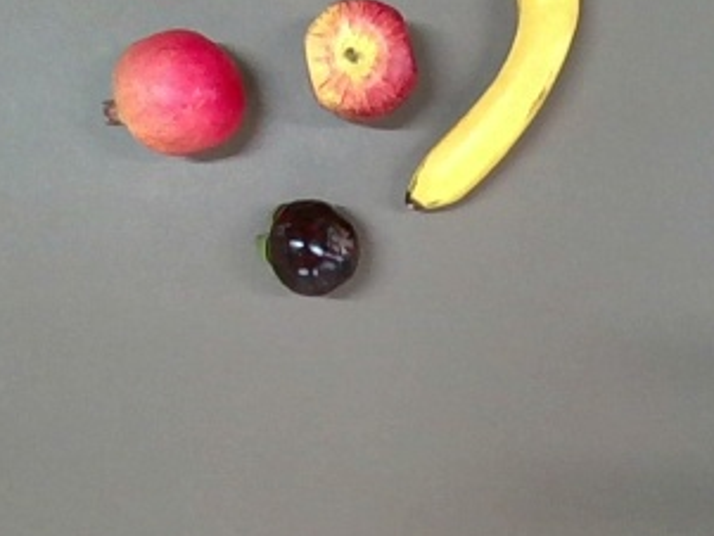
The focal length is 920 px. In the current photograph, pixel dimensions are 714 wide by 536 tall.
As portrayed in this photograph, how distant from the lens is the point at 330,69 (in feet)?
1.84

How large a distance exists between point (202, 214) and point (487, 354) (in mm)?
216

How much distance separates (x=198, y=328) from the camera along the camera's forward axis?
2.121 feet

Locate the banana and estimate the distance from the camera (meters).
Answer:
(518, 58), 0.575 meters

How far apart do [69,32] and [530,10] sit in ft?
1.00

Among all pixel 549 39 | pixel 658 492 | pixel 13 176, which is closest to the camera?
pixel 549 39

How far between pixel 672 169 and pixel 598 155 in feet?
0.16

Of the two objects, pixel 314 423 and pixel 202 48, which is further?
pixel 314 423

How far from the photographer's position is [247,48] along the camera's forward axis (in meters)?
0.63

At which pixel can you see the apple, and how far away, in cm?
(361, 55), 55.7 cm

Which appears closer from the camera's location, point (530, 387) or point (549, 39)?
point (549, 39)

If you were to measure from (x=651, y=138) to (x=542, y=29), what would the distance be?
10.3 cm

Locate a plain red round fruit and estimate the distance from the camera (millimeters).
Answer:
[181,96], 573 millimeters

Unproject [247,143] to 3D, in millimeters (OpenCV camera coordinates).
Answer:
(-72, -82, 635)

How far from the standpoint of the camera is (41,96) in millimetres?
651

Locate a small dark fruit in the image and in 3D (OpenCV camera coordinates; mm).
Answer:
(314,245), at (-26, -13, 583)

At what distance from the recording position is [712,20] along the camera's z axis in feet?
1.94

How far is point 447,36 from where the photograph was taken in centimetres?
61.4

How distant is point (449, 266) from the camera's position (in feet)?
2.04

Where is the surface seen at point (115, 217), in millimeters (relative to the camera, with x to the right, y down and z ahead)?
(-165, -33, 649)

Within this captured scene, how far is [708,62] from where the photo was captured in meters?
0.59
